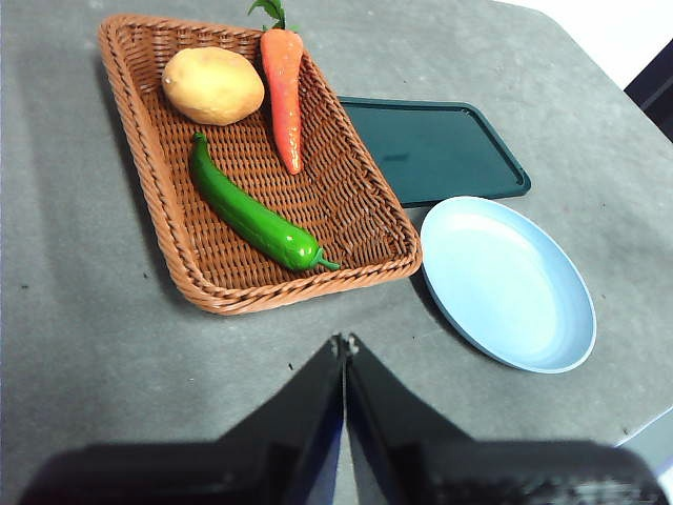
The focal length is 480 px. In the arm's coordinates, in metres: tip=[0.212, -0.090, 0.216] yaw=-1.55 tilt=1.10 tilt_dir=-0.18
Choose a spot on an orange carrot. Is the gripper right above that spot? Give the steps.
Orange carrot: pixel (284, 94)
Where the gripper would land: below the picture
Error right in the picture ≈ -0.006 m
Error up in the picture ≈ 0.333 m
Picture right, in the arm's axes = (cos(yaw), sin(yaw)) = (cos(-1.55), sin(-1.55)) = (0.021, -1.000)
Picture up, in the arm's axes = (-sin(yaw), cos(yaw)) = (1.000, 0.021)
Move = error right × picture right + error up × picture up = -0.006 × (0.021, -1.000) + 0.333 × (1.000, 0.021) = (0.333, 0.013) m
Target = tip + move = (0.212, -0.090) + (0.333, 0.013) = (0.545, -0.077) m
Distance to move = √(0.333² + 0.013²) = 0.333 m
Lined up (within 0.02 m)? 0.333 ≥ 0.02, so no
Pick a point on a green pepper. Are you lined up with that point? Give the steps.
Green pepper: pixel (250, 216)
Where the gripper would land: below the picture
Error right in the picture ≈ -0.015 m
Error up in the picture ≈ 0.195 m
Picture right, in the arm's axes = (cos(yaw), sin(yaw)) = (cos(-1.55), sin(-1.55)) = (0.021, -1.000)
Picture up, in the arm's axes = (-sin(yaw), cos(yaw)) = (1.000, 0.021)
Move = error right × picture right + error up × picture up = -0.015 × (0.021, -1.000) + 0.195 × (1.000, 0.021) = (0.195, 0.019) m
Target = tip + move = (0.212, -0.090) + (0.195, 0.019) = (0.407, -0.071) m
Distance to move = √(0.195² + 0.019²) = 0.196 m
Lined up (within 0.02 m)? 0.196 ≥ 0.02, so no
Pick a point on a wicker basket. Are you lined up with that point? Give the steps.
Wicker basket: pixel (166, 228)
Where the gripper would land: below the picture
Error right in the picture ≈ -0.067 m
Error up in the picture ≈ 0.154 m
Picture right, in the arm's axes = (cos(yaw), sin(yaw)) = (cos(-1.55), sin(-1.55)) = (0.021, -1.000)
Picture up, in the arm's axes = (-sin(yaw), cos(yaw)) = (1.000, 0.021)
Move = error right × picture right + error up × picture up = -0.067 × (0.021, -1.000) + 0.154 × (1.000, 0.021) = (0.153, 0.070) m
Target = tip + move = (0.212, -0.090) + (0.153, 0.070) = (0.365, -0.020) m
Distance to move = √(0.153² + 0.070²) = 0.168 m
Lined up (within 0.02 m)? 0.168 ≥ 0.02, so no
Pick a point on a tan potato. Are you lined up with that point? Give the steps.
Tan potato: pixel (213, 85)
Where the gripper would land: below the picture
Error right in the picture ≈ -0.065 m
Error up in the picture ≈ 0.302 m
Picture right, in the arm's axes = (cos(yaw), sin(yaw)) = (cos(-1.55), sin(-1.55)) = (0.021, -1.000)
Picture up, in the arm's axes = (-sin(yaw), cos(yaw)) = (1.000, 0.021)
Move = error right × picture right + error up × picture up = -0.065 × (0.021, -1.000) + 0.302 × (1.000, 0.021) = (0.301, 0.071) m
Target = tip + move = (0.212, -0.090) + (0.301, 0.071) = (0.513, -0.019) m
Distance to move = √(0.301² + 0.071²) = 0.309 m
Lined up (within 0.02 m)? 0.309 ≥ 0.02, so no
